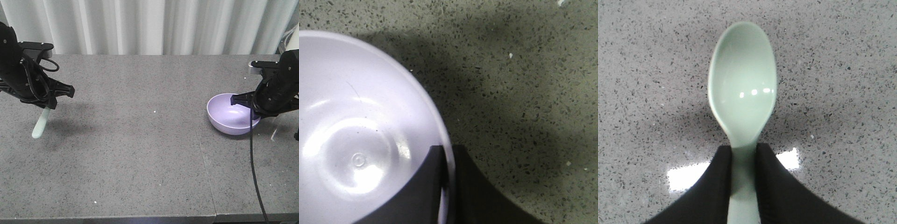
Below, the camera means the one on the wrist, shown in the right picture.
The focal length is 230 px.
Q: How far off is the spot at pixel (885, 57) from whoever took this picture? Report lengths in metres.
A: 0.218 metres
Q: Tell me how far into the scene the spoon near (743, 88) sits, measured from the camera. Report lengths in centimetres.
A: 11.0 centimetres
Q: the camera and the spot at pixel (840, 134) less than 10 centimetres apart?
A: no
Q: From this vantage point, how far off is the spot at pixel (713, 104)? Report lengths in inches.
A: 4.4 inches
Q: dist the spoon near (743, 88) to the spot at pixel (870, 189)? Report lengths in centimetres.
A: 17.6 centimetres
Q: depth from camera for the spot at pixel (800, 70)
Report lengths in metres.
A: 0.217 metres
